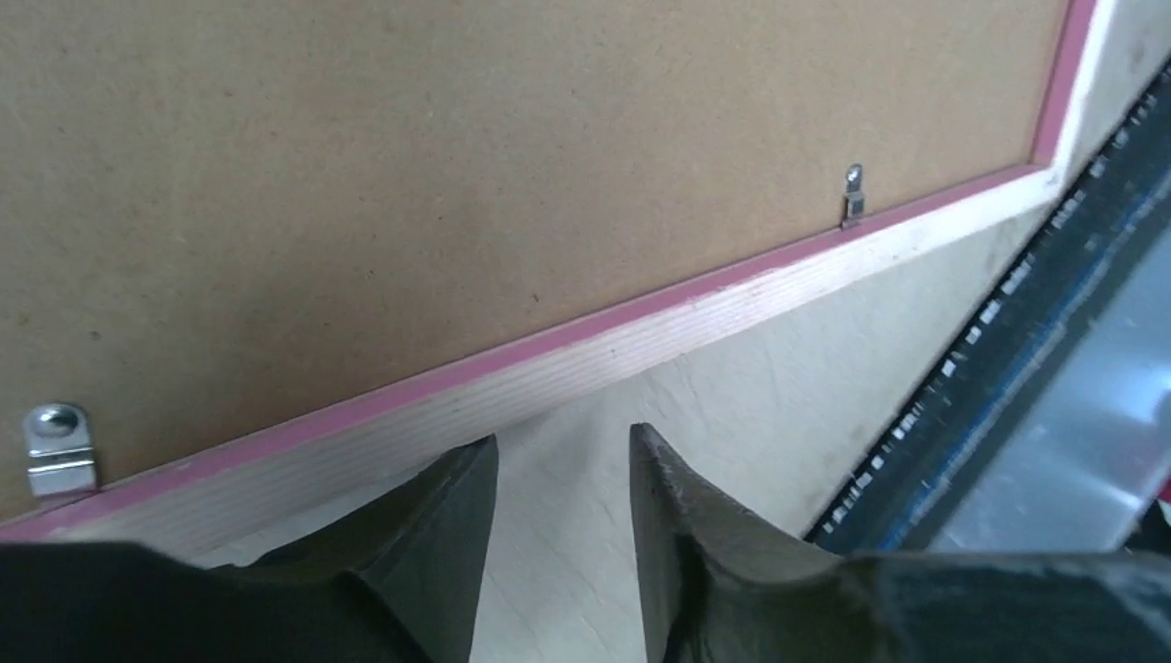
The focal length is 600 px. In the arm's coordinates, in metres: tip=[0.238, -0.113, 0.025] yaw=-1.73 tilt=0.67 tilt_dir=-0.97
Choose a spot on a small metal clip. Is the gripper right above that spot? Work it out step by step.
Small metal clip: at (62, 473)
Where the gripper would land: (541, 416)
Offset right in the picture ~ -0.096 m
Offset up in the picture ~ 0.015 m, after correcting for the viewing angle (in raw pixels, the point is below the landing spot)
Picture right, in the arm's axes = (cos(yaw), sin(yaw)) = (cos(-1.73), sin(-1.73)) = (-0.159, -0.987)
Picture up, in the arm's axes = (-sin(yaw), cos(yaw)) = (0.987, -0.159)
Move = offset right * picture right + offset up * picture up = -0.096 * (-0.159, -0.987) + 0.015 * (0.987, -0.159) = (0.030, 0.092) m
New position = tip + move = (0.238, -0.113) + (0.030, 0.092) = (0.268, -0.021) m
Distance to move = sqrt(0.030**2 + 0.092**2) = 0.097 m
Lined up (within 0.02 m)? 0.097 >= 0.02, so no
